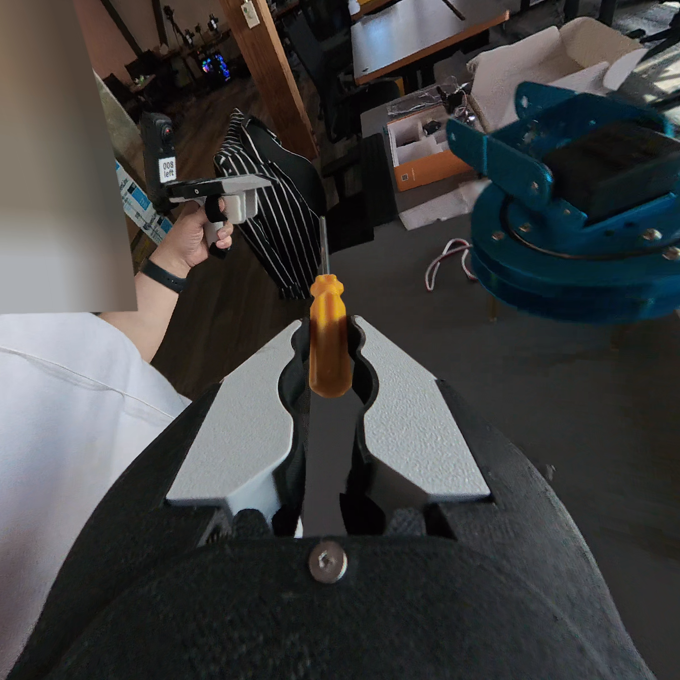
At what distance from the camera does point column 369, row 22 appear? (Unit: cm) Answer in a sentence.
The camera is 230 centimetres from point column 369, row 22.
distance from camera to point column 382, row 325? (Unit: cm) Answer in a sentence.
The depth is 27 centimetres.
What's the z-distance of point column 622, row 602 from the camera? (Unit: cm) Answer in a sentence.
The camera is 14 centimetres from point column 622, row 602.
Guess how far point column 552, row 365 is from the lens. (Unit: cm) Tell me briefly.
20 centimetres or so.
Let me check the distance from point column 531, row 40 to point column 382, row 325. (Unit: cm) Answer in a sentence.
That's roughly 130 centimetres.
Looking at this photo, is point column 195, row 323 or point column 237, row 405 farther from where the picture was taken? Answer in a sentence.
I think point column 195, row 323.
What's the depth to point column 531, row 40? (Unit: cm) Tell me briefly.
100 centimetres.
